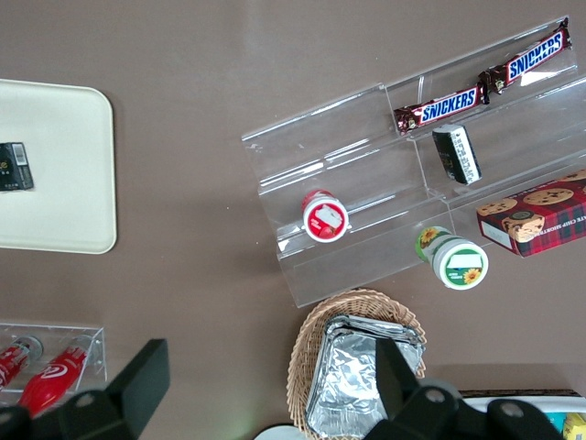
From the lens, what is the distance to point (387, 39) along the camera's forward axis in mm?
523

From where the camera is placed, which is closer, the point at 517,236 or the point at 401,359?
the point at 401,359

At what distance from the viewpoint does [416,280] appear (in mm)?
615

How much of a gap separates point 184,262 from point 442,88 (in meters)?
0.486

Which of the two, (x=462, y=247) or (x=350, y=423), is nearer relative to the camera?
(x=462, y=247)

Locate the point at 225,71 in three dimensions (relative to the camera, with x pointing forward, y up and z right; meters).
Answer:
(0.529, 0.211, -0.106)

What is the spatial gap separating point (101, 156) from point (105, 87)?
0.332 ft

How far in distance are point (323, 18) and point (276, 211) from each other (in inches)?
11.27

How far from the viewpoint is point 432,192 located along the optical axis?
571 millimetres

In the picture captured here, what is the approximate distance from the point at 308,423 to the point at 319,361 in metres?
0.104

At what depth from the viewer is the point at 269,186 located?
56.8 centimetres

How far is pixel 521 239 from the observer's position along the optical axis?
0.378 m

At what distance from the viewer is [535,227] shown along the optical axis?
374 mm

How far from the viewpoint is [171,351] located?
66.4 cm

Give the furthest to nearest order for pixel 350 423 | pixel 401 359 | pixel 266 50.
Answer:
pixel 350 423 > pixel 266 50 > pixel 401 359

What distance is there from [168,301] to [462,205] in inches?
19.18

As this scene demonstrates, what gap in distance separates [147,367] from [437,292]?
1.903 feet

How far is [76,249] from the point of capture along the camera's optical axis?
0.593 metres

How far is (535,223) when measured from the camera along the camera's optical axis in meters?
0.375

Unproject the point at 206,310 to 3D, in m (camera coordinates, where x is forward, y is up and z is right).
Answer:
(0.622, -0.159, -0.158)

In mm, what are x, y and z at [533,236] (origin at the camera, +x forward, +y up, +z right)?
(375, -19, 240)

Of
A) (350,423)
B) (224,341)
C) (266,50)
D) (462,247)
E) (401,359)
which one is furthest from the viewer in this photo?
(224,341)

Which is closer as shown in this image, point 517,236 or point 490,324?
point 517,236
